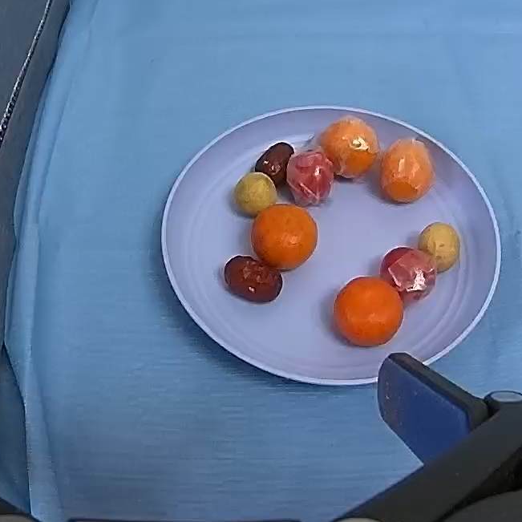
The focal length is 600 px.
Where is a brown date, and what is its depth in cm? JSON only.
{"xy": [247, 277], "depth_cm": 32.6}
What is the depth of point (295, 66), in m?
0.462
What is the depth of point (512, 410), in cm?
8.7
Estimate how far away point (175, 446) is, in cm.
28.7
